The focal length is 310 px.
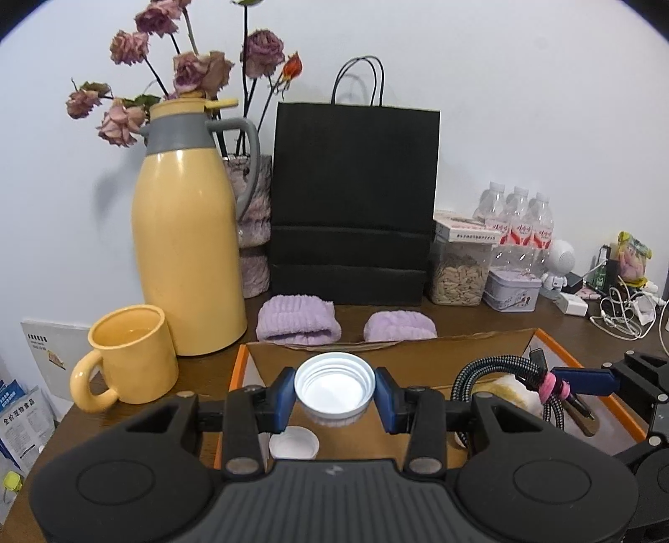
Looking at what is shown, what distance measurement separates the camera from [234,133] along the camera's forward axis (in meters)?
0.426

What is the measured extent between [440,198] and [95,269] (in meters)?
0.810

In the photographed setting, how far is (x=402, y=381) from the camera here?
0.315 m

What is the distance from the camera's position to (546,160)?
51.6 centimetres

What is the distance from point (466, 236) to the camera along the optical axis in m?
0.432

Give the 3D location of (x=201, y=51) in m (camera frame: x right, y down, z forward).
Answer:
(-0.260, -0.486, 0.413)

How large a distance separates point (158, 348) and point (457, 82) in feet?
2.154

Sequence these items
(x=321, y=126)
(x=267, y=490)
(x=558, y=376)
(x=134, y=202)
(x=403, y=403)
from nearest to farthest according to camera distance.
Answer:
(x=267, y=490) → (x=403, y=403) → (x=558, y=376) → (x=134, y=202) → (x=321, y=126)

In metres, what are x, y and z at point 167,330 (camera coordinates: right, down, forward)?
(-0.185, 0.032, 0.307)

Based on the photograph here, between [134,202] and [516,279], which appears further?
[516,279]

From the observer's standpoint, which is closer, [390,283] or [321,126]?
[321,126]

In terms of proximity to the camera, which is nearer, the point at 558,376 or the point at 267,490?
the point at 267,490

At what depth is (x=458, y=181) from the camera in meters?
0.548

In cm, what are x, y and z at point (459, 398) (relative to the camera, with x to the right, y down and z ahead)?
(7.3, 5.7, 16.6)

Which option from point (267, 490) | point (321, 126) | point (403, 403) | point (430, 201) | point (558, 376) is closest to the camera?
point (267, 490)

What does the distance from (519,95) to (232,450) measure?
0.734 m

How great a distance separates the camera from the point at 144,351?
265 mm

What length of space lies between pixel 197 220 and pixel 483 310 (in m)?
0.477

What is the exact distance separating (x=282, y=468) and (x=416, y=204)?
458 mm

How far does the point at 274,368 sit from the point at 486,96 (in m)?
0.620

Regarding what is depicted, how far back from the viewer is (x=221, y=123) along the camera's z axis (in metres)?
0.300

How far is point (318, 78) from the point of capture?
0.459m

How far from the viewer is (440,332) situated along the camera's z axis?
0.450 metres
